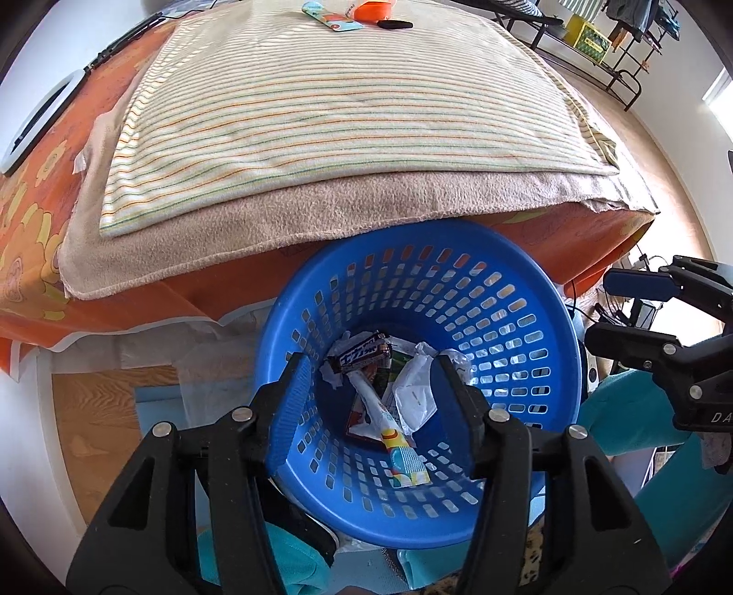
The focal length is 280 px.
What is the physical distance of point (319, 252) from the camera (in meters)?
0.18

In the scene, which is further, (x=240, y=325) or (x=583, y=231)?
(x=240, y=325)

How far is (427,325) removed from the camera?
39.0cm

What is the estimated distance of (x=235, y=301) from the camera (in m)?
0.25

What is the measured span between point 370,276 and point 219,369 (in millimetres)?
282

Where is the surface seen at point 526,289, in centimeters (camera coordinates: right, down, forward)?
(13.9, 0.0, 22.1)

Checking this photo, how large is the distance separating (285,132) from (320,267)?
0.09m

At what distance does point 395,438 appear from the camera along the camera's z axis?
0.854 feet

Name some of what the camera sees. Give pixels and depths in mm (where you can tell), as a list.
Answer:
- blue slotted basket (526, 338): 242 mm
- striped towel (339, 105): 161 mm
- long printed wrapper (393, 441): 256 mm
- crumpled white plastic bag (414, 396): 320 mm
- teal patterned packet (331, 16)

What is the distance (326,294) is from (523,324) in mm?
187

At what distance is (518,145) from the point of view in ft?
0.57

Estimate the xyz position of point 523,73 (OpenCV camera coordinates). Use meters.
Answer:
(0.206, -0.287, 0.249)

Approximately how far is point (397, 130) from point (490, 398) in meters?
0.29

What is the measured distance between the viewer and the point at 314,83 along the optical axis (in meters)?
0.16

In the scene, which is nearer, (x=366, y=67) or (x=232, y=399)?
(x=366, y=67)

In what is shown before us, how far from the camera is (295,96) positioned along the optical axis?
6.26 inches

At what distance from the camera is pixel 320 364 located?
0.37m

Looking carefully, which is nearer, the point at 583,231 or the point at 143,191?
the point at 143,191
